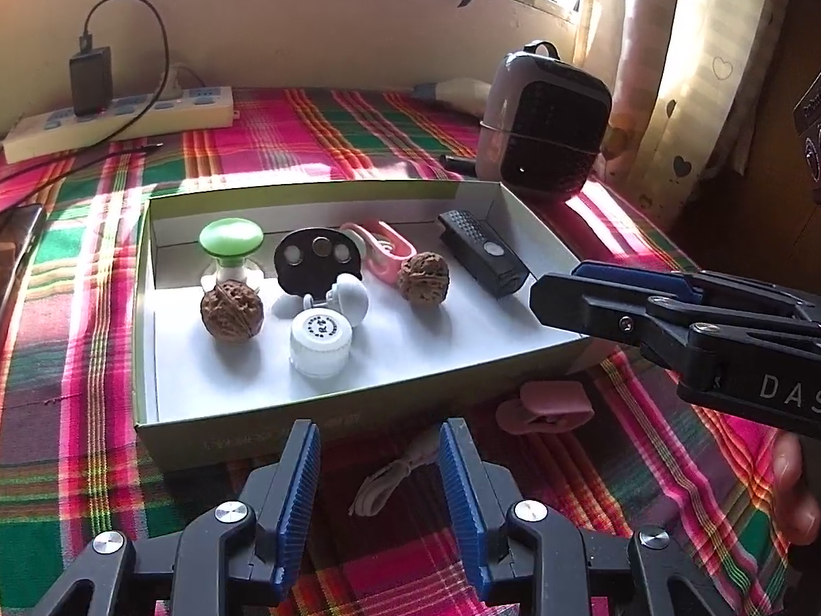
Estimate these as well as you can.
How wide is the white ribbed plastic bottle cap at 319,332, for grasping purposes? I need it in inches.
1.0 inches

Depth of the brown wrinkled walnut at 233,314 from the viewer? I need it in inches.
6.9 inches

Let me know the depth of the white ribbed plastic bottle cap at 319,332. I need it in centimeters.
17.9 centimeters

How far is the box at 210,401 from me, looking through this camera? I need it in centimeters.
16.6 centimeters

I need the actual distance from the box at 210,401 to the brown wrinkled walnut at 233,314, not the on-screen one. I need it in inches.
1.5 inches

